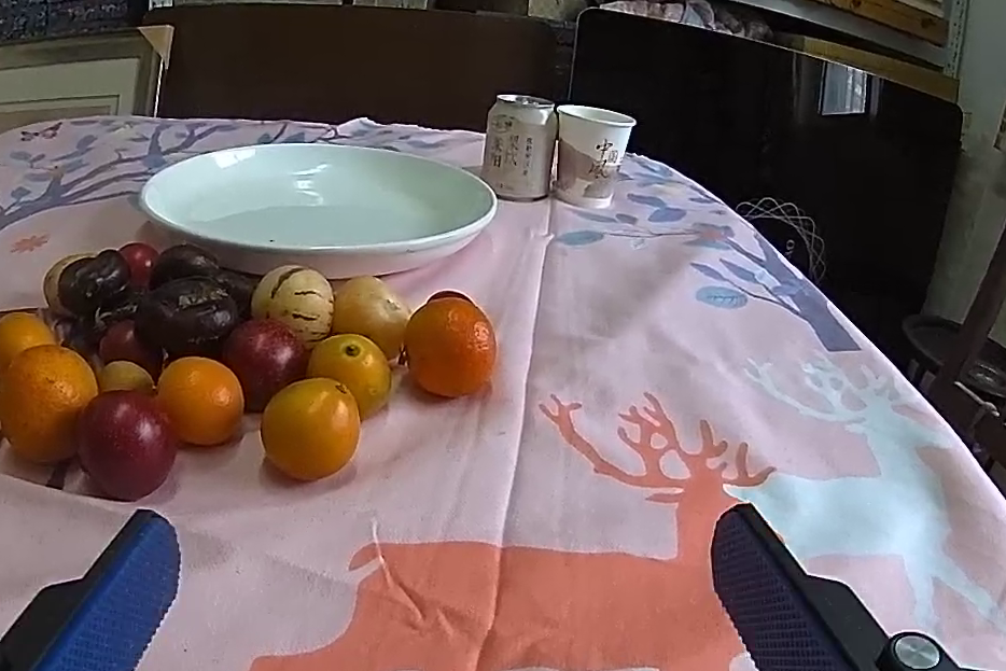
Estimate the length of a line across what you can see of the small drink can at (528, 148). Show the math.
Real size ≈ 6.2 cm
Edge pixels: (485, 143), (554, 151)
Size in pixels = sqrt((554 - 485)^2 + (151 - 143)^2) = 69 px
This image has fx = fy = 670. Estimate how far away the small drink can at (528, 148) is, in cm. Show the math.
Distance from the camera = focal length * real size / size in pixels = 670 * 6.2 / 69 = 60.2 cm
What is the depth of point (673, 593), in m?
0.204
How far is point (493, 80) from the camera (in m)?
1.305
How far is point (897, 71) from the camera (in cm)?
120.2
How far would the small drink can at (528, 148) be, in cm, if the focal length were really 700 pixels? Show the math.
Distance from the camera = focal length * real size / size in pixels = 700 * 6.2 / 69 = 62.9 cm
